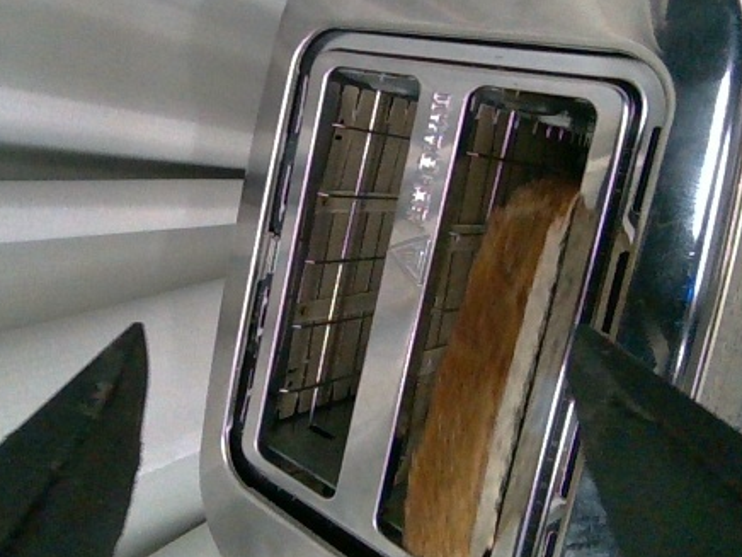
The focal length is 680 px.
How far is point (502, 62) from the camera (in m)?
0.186
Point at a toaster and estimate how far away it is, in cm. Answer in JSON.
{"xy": [479, 45], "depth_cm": 19.0}
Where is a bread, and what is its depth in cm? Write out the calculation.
Location: (463, 453)
Edge pixels: (441, 366), (527, 387)
Size in the image = √((527 - 441)² + (387 - 366)²) = 89 px
True size ≈ 2.6 cm
Depth = focal length × true size / size in the image = 680 × 2.6 / 89 = 19.9 cm
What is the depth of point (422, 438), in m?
0.201
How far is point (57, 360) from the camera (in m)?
0.316
